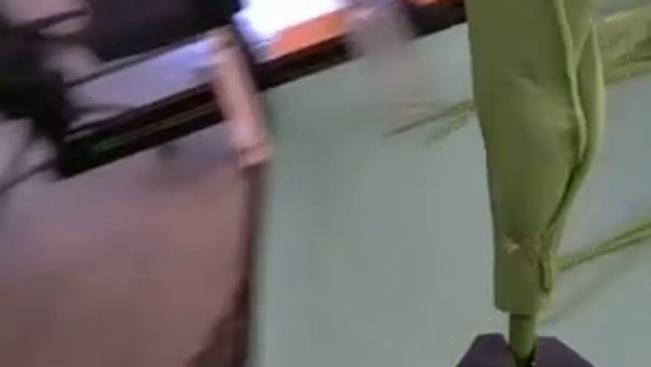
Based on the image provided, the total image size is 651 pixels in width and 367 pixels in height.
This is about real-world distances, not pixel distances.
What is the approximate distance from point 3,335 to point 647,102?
220.1 centimetres

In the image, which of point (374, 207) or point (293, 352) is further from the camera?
point (374, 207)

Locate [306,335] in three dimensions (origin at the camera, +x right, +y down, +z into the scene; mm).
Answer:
(-14, 123, 582)

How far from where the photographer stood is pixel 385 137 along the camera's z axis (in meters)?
0.740

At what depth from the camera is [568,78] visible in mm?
93

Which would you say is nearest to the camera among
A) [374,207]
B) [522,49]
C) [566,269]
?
[522,49]

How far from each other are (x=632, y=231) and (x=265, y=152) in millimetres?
420

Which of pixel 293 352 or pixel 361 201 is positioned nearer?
pixel 293 352

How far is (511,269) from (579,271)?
447mm

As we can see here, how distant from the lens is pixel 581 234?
0.539 metres

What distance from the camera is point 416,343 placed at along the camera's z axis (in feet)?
1.733

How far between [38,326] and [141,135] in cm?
159.0

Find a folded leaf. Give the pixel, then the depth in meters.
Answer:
(531, 47), 0.093 meters

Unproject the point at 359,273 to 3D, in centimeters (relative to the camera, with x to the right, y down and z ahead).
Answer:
(3.0, 7.7, 60.9)

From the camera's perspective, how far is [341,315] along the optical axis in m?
0.582

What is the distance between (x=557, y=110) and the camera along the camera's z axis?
0.094 m

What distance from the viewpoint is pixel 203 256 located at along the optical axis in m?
2.242

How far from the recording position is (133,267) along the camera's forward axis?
92.42 inches
